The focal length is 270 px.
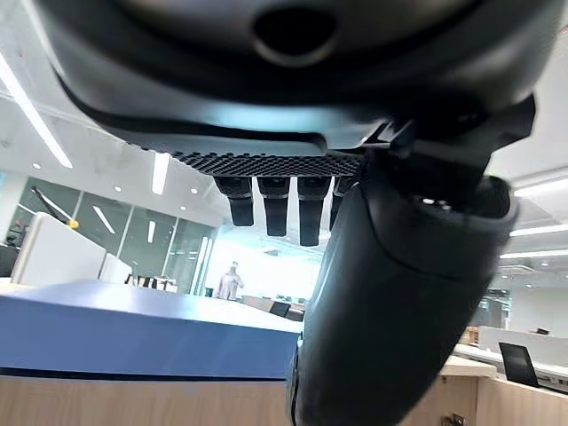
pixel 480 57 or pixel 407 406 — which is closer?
pixel 480 57

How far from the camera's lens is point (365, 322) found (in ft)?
0.207

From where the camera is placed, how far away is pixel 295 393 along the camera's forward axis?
0.274 feet

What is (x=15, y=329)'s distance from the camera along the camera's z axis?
0.176m

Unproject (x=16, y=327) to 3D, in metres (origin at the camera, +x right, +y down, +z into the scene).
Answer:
(-0.185, 0.068, 0.176)

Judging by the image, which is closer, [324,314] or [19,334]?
[324,314]

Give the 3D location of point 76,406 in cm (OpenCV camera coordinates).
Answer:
(-15.7, 13.0, 19.1)

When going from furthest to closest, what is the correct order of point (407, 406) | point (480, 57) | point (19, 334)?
point (19, 334)
point (407, 406)
point (480, 57)

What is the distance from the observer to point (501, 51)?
46mm

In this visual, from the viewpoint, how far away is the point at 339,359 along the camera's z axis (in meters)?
0.068

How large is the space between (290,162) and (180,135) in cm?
3.3

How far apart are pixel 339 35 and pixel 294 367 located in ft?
0.299

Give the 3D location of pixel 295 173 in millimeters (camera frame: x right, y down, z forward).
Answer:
(-1, -18, 96)

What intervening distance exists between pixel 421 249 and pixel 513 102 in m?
0.034

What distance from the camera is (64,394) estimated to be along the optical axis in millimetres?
188

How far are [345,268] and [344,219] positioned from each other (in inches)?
0.48

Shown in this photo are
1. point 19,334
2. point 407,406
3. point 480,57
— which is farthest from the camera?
point 19,334

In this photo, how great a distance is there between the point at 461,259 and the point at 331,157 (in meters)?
0.045

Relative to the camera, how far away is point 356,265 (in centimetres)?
6.4

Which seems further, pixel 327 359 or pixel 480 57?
pixel 327 359

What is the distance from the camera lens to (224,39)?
0.046 m

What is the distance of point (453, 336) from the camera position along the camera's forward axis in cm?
6.2

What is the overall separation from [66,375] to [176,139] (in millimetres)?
222
